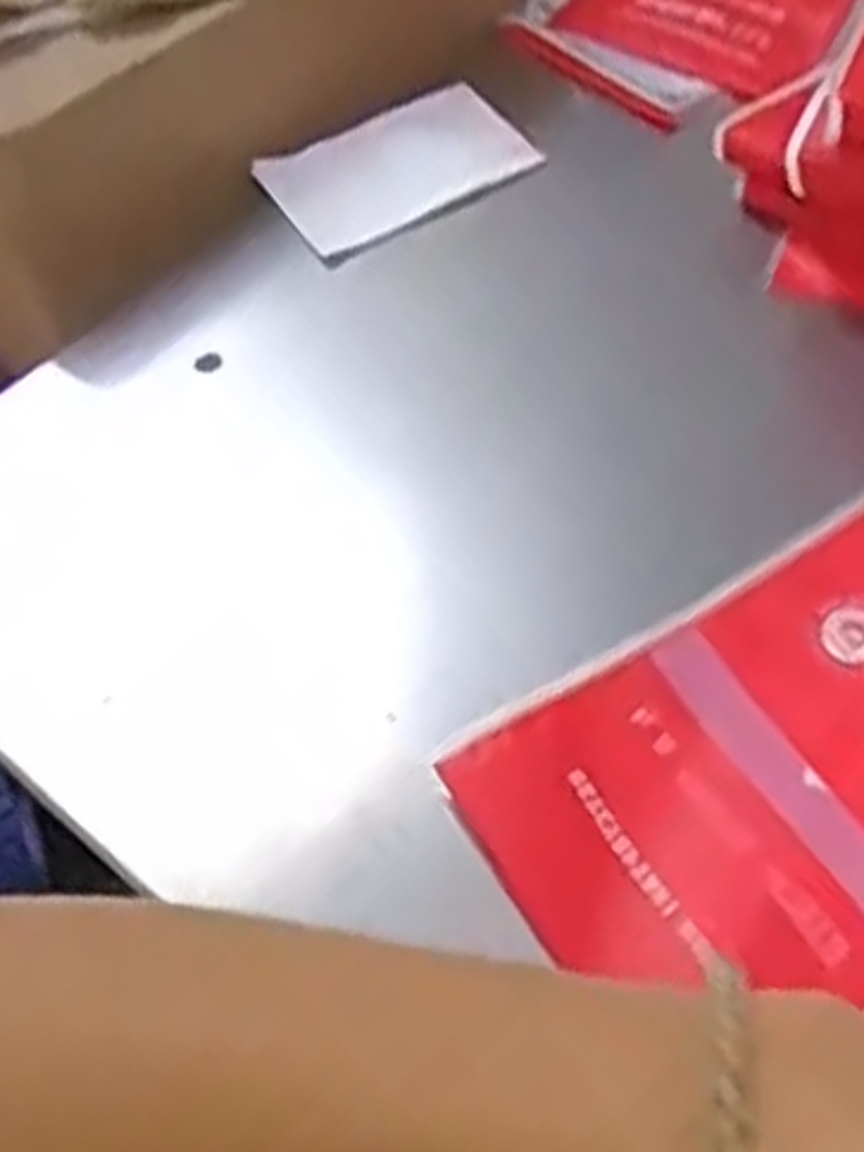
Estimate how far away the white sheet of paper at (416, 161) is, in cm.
56.6
